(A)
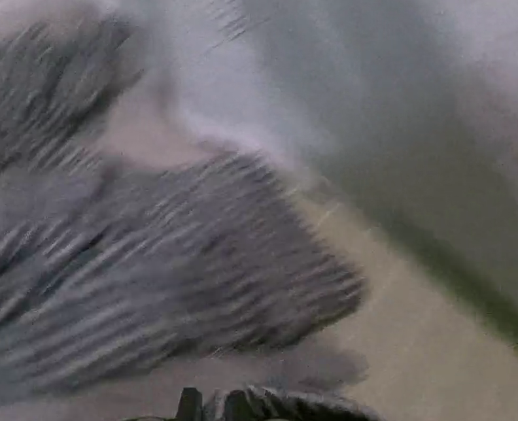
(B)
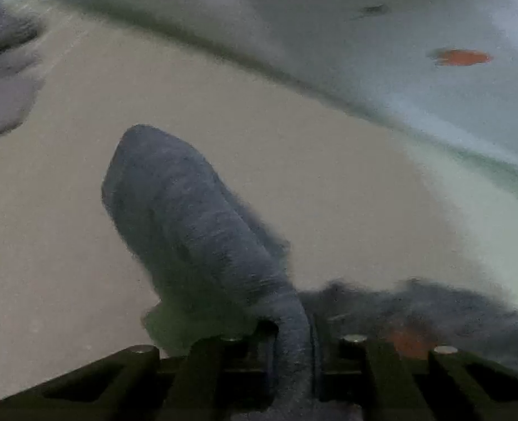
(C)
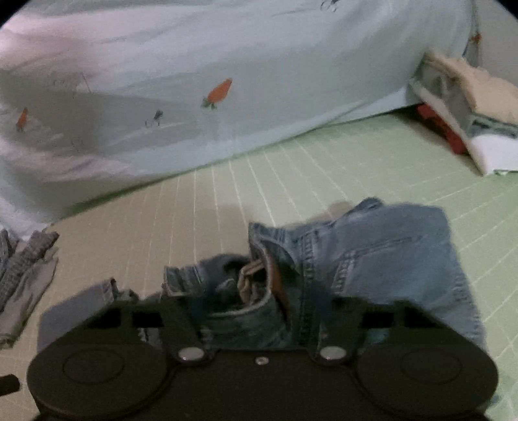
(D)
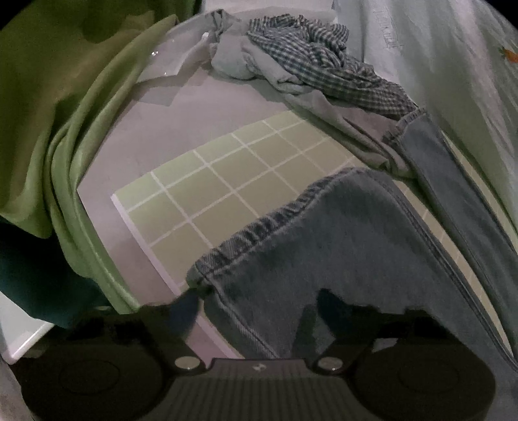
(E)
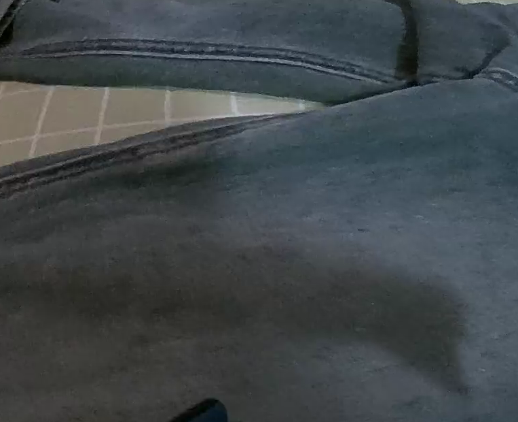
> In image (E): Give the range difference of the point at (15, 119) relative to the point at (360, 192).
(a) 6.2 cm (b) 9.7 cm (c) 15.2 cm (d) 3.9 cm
(a)
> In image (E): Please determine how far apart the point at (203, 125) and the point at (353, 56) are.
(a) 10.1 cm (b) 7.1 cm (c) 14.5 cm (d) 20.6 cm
(a)
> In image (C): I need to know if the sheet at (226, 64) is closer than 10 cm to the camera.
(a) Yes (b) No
(b)
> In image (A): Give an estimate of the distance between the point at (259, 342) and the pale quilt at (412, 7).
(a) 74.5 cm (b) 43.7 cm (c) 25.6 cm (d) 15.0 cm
(c)
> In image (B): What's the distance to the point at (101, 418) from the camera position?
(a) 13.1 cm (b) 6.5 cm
(b)
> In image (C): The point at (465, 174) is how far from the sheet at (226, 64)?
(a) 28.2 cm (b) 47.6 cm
(b)
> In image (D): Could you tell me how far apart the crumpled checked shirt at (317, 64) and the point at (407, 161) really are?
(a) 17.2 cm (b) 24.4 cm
(a)
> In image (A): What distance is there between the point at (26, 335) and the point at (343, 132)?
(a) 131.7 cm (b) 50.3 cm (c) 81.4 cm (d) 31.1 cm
(d)
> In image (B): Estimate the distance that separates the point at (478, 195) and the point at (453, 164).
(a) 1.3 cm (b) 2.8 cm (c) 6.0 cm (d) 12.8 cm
(c)
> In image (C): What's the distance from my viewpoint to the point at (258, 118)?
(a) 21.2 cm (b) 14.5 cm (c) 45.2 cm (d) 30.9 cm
(c)
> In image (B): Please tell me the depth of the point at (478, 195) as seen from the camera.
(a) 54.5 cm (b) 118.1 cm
(a)
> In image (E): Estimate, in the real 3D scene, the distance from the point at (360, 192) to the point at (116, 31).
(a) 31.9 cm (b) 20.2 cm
(b)
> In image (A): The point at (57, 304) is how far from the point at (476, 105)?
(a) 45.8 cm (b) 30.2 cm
(b)
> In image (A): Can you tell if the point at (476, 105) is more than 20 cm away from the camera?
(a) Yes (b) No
(a)
